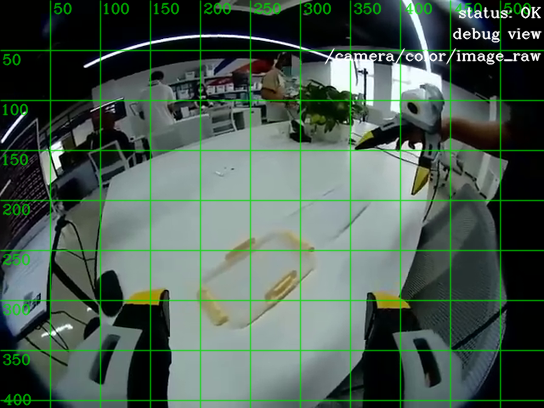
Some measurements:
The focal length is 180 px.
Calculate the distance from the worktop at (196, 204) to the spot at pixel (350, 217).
Roughly 0.38m.

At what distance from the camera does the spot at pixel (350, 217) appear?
Roughly 0.38m.

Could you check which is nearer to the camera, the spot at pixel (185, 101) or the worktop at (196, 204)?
The worktop at (196, 204).

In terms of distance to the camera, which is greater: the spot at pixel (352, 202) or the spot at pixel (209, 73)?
The spot at pixel (209, 73).

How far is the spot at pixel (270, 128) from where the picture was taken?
Roughly 1.20m.

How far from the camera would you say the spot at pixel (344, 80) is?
Roughly 4.35m.

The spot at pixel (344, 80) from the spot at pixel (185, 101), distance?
Roughly 5.10m.

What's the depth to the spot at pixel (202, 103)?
Roughly 4.19m.

